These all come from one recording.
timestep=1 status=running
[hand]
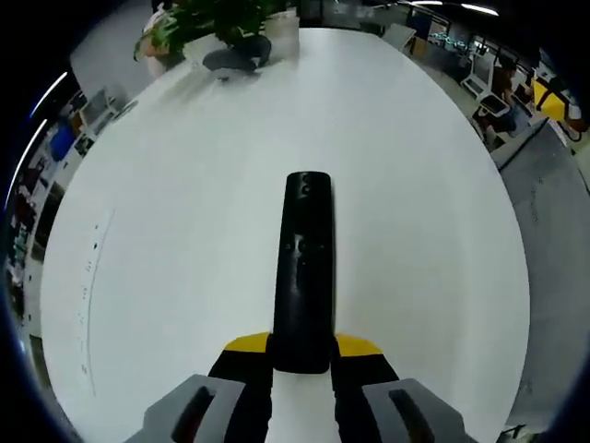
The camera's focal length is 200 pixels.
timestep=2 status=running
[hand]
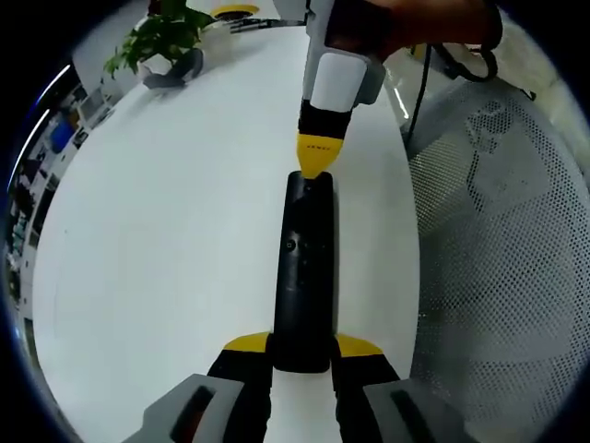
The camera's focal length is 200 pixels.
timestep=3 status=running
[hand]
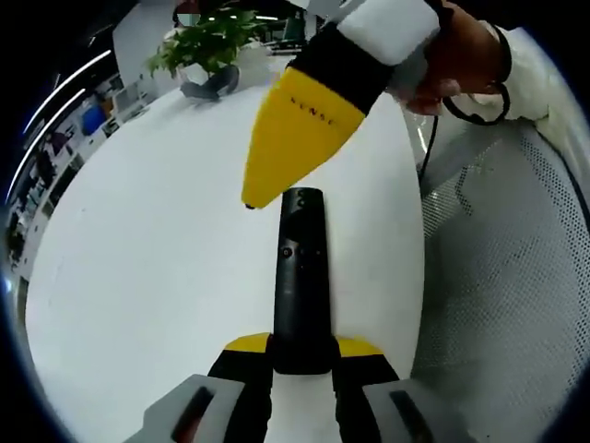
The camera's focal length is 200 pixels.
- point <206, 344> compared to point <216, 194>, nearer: Point <206, 344>
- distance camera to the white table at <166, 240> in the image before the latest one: 15.5 cm
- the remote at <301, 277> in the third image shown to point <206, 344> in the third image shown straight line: 9.4 cm
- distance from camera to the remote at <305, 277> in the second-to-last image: 12.1 cm
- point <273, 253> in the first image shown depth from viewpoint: 15.1 cm
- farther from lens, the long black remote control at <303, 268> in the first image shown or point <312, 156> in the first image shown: Point <312, 156> in the first image shown
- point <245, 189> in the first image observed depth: 17.5 cm
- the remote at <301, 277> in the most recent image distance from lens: 12.8 cm
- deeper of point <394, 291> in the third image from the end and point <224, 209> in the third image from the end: Point <224, 209> in the third image from the end
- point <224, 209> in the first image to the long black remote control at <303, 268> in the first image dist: 9.7 cm
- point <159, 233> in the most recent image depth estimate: 17.4 cm
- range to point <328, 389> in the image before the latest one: 11.1 cm
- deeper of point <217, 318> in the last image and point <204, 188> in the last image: Point <204, 188> in the last image
